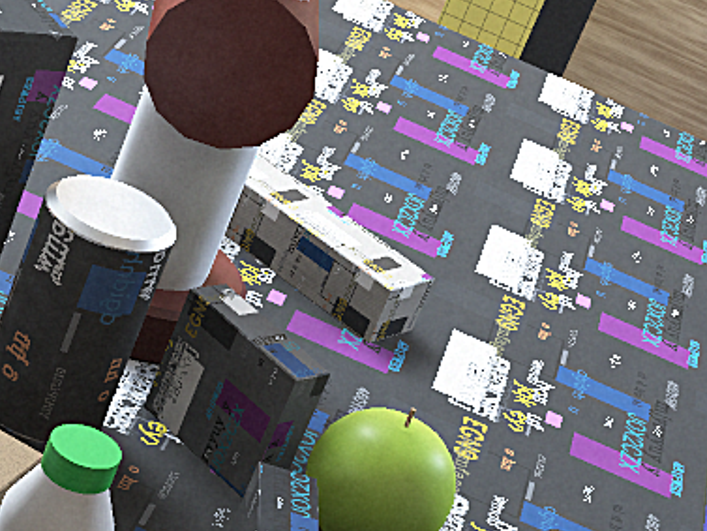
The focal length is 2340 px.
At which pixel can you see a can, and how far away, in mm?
[74,306], 1119 mm

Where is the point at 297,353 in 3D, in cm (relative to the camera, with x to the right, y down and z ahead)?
(-2.8, 4.4, 117.4)

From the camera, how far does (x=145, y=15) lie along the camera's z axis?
169.5cm

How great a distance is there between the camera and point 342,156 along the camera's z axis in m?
1.606

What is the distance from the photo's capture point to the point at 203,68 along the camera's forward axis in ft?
3.914

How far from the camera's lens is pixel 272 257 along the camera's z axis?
141.3 centimetres

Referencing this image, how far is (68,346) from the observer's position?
1129mm

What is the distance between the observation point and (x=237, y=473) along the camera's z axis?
3.884 feet

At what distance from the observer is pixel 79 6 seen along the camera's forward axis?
1665 mm

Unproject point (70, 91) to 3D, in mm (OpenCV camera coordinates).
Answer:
(-185, -114, 1534)

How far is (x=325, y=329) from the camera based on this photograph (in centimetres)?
137.6
